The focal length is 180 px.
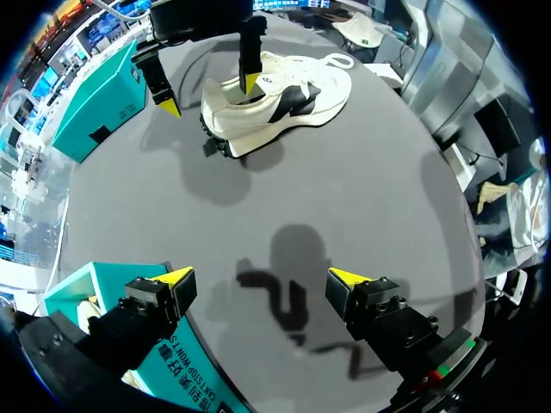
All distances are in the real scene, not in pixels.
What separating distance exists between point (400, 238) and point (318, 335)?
19.5 centimetres

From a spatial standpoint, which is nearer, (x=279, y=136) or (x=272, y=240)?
(x=272, y=240)

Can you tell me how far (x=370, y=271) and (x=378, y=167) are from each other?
6.78 inches

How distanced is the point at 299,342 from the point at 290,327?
0.095ft

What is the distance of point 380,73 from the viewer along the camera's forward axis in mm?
644

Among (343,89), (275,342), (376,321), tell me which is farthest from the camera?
(343,89)

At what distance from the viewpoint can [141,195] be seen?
274 mm

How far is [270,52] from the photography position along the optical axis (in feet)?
1.235

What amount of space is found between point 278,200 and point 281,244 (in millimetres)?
62

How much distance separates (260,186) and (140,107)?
39.8cm

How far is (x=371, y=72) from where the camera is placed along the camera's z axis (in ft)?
1.127

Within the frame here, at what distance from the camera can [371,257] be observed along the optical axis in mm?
231

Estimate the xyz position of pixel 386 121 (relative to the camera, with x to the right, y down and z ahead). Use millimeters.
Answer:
(243, -176, 295)

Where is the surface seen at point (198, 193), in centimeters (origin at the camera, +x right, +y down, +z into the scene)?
(-11.2, -2.0, 26.9)

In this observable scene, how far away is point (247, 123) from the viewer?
0.751 ft

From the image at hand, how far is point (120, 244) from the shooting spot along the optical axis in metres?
0.250

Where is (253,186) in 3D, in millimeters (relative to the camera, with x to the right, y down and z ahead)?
(-24, -29, 268)

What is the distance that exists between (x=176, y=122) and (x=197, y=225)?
230mm

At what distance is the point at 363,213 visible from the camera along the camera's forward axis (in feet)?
0.818

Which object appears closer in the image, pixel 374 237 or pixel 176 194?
pixel 374 237

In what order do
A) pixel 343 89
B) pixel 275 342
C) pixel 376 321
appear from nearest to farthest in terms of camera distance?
pixel 376 321, pixel 275 342, pixel 343 89

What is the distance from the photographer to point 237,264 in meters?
0.238
